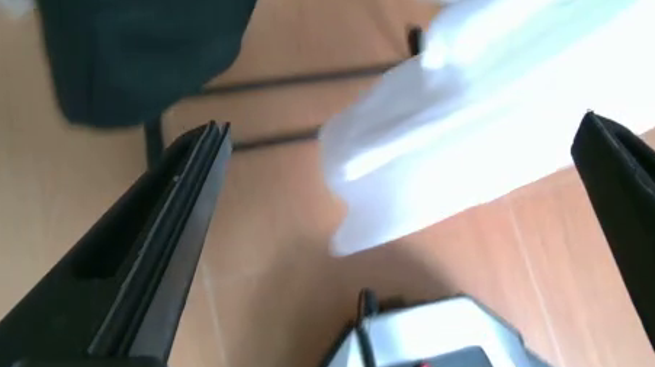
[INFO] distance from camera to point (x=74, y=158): 1.24m
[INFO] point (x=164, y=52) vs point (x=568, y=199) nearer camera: Point (x=164, y=52)
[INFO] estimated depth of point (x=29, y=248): 1.20m
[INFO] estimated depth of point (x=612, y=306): 1.27m
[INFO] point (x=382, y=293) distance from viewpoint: 1.24m
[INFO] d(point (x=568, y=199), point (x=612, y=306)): 0.31m
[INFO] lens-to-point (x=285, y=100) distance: 1.32m
